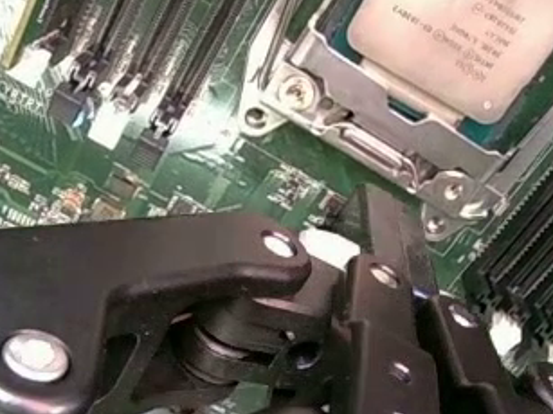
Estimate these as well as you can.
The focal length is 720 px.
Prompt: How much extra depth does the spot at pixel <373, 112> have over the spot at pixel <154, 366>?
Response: By about 6.9 centimetres.

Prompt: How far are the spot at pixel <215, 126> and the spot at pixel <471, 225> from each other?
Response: That's roughly 7.3 centimetres.

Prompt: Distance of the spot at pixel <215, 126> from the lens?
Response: The spot at pixel <215, 126> sits about 18.5 centimetres away.

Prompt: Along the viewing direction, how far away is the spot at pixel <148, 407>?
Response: I'd say 10.2 centimetres.

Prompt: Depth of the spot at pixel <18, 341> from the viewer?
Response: I'd estimate 7.1 centimetres.

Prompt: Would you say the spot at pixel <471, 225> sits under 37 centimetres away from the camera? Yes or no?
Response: yes

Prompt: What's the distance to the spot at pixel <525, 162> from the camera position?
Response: Somewhere near 18.0 centimetres.

